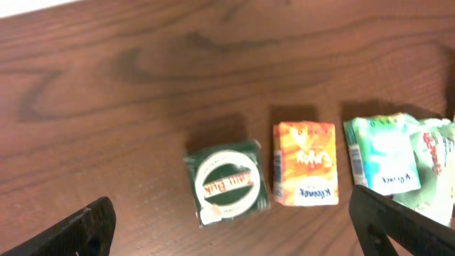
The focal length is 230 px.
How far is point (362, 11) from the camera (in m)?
0.282
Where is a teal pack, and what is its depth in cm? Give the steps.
Pixel: (382, 161)
Edges: (374, 117), (389, 194)
Apparent size = sqrt((389 - 374)**2 + (194 - 117)**2) = 78 px
Real size ~ 7.7 cm
Depth = focal length * real size / apparent size = 230 * 7.7 / 78 = 22.7 cm
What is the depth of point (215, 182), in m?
0.200
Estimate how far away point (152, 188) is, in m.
0.217
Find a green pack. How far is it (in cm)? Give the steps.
Pixel: (226, 176)
Edges: (219, 145), (236, 217)
Apparent size = sqrt((236 - 219)**2 + (217 - 145)**2) = 74 px
Real size ~ 6.4 cm
Depth = focal length * real size / apparent size = 230 * 6.4 / 74 = 19.9 cm
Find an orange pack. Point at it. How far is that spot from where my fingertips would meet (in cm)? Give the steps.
Where the fingertips would meet: at (224, 211), depth ~ 9.5 cm
Orange pack: at (306, 184), depth ~ 21.5 cm
Ahead = object depth - fingertip depth = 21.5 - 9.5 = 12.0 cm
Right of the fingertips ~ 7.6 cm
Down from the fingertips ~ 1.9 cm
Distance = sqrt(ahead**2 + right**2 + down**2) = sqrt(12.0**2 + 7.6**2 + 1.9**2) = 14.3 cm
